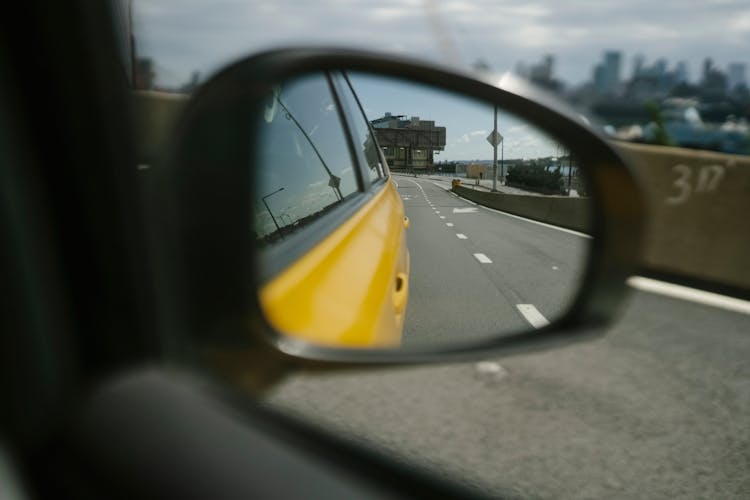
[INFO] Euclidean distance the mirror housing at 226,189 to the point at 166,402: 10.4cm
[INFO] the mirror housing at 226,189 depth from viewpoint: 50.3cm
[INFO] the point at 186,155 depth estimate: 50.1cm
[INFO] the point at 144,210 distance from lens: 52.0cm
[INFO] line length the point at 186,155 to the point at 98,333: 9.6cm
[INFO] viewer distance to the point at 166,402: 51.0cm
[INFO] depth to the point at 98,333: 51.7cm
